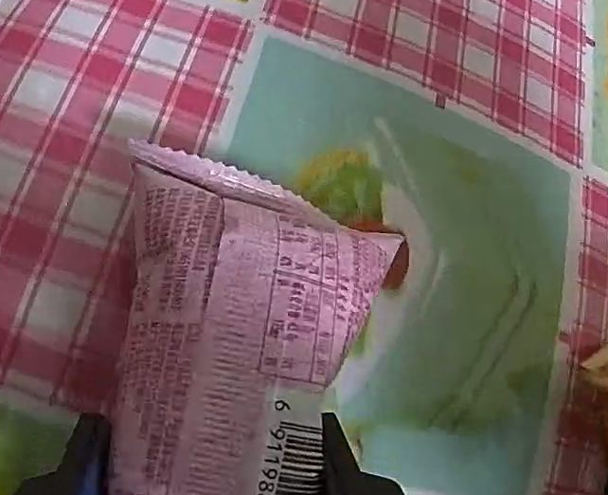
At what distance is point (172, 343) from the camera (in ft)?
0.326

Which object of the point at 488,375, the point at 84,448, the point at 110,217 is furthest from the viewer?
the point at 488,375

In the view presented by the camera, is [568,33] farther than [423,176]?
Yes

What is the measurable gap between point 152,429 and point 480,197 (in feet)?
0.409

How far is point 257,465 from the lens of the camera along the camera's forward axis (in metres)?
0.094

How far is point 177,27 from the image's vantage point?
161 mm

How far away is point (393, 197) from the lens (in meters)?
0.166

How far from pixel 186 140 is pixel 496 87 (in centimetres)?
11.1

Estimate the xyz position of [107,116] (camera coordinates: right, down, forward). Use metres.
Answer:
(-0.051, -0.036, 0.146)

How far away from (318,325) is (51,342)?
0.064 metres

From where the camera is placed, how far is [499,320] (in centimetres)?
16.6

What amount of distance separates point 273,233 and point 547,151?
12.6 centimetres

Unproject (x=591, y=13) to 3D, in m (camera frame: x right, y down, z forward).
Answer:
(0.129, -0.101, 0.217)

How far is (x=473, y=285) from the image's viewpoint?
0.547ft

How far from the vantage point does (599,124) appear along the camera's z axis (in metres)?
0.204

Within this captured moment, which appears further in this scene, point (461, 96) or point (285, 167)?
point (461, 96)

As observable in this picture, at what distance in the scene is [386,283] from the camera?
0.157 m

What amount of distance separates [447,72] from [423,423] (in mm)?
112

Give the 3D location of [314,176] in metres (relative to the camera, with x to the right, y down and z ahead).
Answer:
(0.003, -0.019, 0.160)

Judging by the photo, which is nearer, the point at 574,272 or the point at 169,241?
the point at 169,241

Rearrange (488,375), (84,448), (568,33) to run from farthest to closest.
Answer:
1. (568,33)
2. (488,375)
3. (84,448)

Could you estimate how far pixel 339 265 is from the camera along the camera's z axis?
0.115m

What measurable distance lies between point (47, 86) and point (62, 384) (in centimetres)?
8.0
